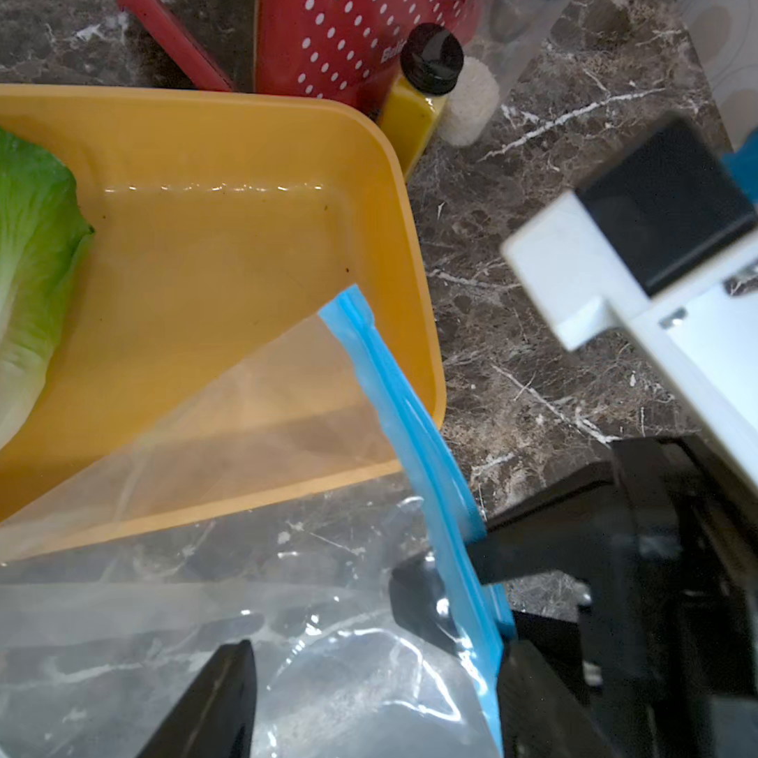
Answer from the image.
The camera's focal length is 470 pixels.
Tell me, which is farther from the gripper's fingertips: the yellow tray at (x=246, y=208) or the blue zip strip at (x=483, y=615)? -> The yellow tray.
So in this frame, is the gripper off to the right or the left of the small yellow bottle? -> Left.
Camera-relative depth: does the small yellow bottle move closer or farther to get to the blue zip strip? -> Closer.
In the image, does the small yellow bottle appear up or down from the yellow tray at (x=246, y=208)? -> Up.
